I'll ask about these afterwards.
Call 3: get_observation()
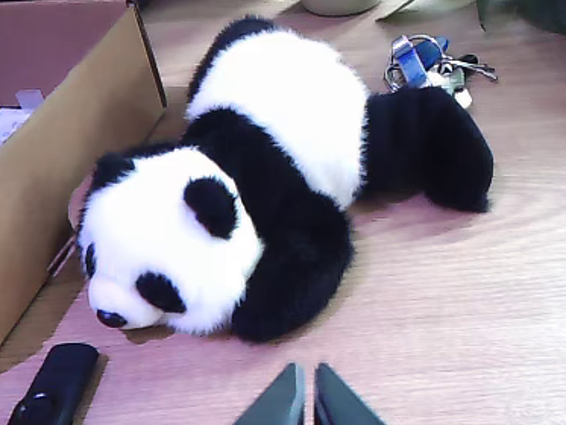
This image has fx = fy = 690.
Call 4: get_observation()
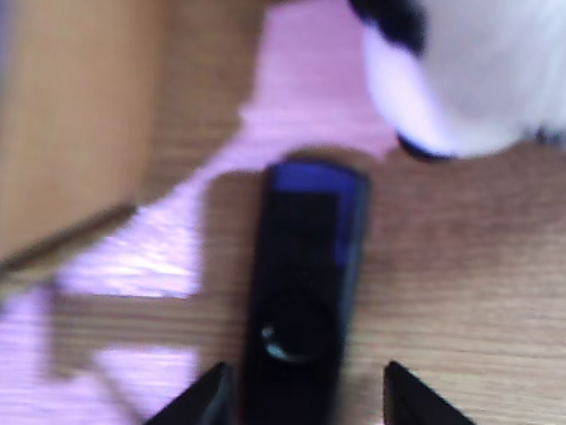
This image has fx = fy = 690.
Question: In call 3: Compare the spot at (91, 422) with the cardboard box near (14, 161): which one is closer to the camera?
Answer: the spot at (91, 422)

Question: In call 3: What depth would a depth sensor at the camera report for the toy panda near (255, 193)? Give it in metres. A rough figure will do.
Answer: 0.26 m

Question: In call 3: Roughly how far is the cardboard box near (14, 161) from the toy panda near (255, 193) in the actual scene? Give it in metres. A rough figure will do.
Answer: 0.10 m

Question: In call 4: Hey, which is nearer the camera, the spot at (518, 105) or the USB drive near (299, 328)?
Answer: the spot at (518, 105)

